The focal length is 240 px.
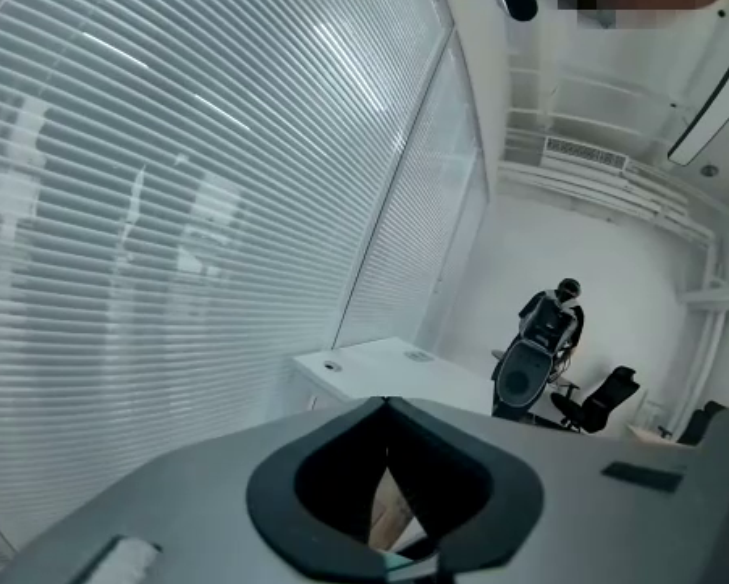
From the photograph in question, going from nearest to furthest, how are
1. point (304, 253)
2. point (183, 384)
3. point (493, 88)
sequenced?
point (183, 384) < point (304, 253) < point (493, 88)

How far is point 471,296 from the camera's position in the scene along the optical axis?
9.464ft

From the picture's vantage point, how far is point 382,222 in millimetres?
924

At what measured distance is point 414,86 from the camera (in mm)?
764

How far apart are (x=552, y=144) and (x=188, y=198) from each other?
2.974 m

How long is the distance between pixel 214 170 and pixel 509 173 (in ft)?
9.981

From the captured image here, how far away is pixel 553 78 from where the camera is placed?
4.681 ft

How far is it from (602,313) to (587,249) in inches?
31.54

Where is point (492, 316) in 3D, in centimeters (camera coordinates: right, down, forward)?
(156.7, 31.2, 277.2)

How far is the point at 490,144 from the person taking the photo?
5.960 feet

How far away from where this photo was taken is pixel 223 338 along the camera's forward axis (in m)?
0.560

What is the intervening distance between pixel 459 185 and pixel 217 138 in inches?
62.66

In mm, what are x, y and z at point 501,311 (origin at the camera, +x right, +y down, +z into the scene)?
(1678, 252, 2727)

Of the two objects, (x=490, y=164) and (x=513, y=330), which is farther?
(x=513, y=330)

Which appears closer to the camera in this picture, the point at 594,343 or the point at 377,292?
the point at 377,292

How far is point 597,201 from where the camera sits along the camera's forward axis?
6.536 feet

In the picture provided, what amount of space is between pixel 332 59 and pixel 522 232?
118.63 inches

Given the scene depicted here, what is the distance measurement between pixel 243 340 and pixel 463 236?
203.7 cm

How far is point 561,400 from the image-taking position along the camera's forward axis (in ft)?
6.963

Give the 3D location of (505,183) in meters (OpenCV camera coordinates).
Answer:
(1.850, -1.428, 2.748)

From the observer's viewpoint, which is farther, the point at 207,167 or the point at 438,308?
the point at 438,308

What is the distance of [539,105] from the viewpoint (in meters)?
1.816

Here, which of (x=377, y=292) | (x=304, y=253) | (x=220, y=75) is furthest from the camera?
(x=377, y=292)
